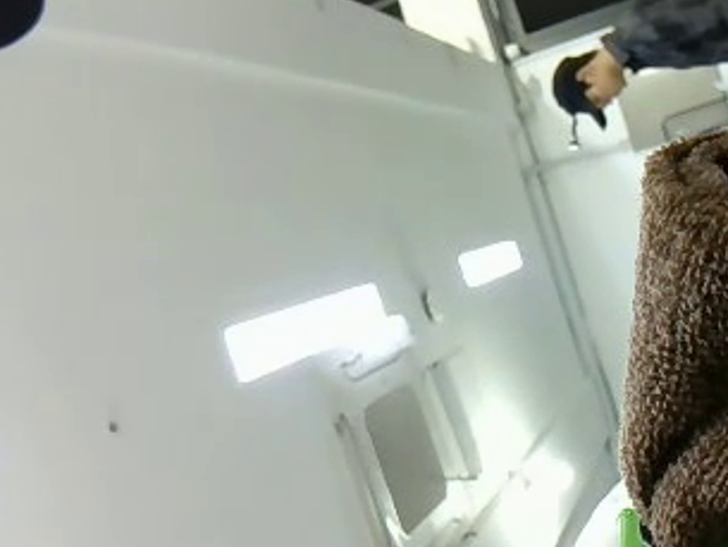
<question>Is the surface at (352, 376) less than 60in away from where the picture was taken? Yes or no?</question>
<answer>No.</answer>
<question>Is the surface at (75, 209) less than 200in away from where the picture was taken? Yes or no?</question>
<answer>Yes.</answer>
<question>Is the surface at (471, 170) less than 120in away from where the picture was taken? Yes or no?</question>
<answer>No.</answer>
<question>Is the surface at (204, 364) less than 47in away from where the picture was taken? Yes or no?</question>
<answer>No.</answer>
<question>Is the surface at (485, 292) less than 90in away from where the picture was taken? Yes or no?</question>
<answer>No.</answer>
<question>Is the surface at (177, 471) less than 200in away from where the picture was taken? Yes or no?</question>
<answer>Yes.</answer>
